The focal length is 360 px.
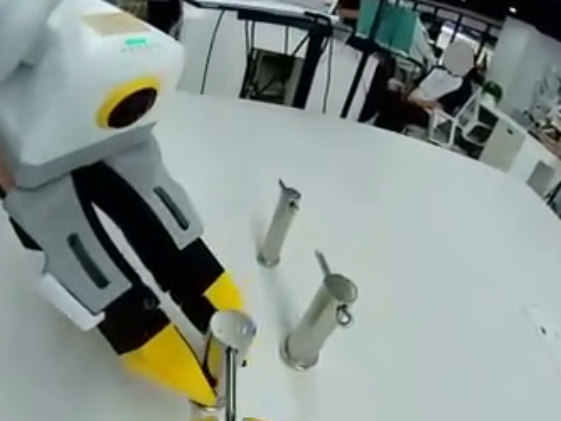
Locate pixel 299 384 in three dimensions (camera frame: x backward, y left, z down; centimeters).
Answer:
(-19.4, -1.4, 10.2)

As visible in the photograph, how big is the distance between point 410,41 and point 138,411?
1.855 meters

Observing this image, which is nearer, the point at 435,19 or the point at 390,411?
the point at 390,411

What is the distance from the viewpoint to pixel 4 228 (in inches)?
8.43

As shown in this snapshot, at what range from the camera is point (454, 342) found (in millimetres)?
264

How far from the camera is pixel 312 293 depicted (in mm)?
260

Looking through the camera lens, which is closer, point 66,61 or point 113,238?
point 66,61

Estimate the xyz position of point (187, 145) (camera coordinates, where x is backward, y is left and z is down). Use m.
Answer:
(-0.394, 0.103, -0.076)

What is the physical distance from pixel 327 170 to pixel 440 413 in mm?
306

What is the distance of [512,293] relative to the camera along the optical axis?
0.364 metres

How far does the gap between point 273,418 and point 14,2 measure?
0.750ft

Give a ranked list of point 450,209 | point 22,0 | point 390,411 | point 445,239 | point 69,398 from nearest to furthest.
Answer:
point 22,0, point 69,398, point 390,411, point 445,239, point 450,209

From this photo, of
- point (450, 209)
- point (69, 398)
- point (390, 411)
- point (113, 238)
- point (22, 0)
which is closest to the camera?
point (22, 0)

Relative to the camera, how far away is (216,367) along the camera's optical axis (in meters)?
0.143

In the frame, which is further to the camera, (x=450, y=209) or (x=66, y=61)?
(x=450, y=209)

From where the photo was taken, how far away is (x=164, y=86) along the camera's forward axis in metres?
0.125

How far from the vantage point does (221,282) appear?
0.569 feet

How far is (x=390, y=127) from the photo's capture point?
7.520 ft

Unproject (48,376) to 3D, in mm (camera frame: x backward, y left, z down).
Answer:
(-144, 121, 86)

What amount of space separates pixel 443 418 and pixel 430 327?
0.273 ft

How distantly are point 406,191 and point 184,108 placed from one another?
1.078 feet

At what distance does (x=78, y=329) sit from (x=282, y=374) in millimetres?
126

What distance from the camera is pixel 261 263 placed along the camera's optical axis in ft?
0.887
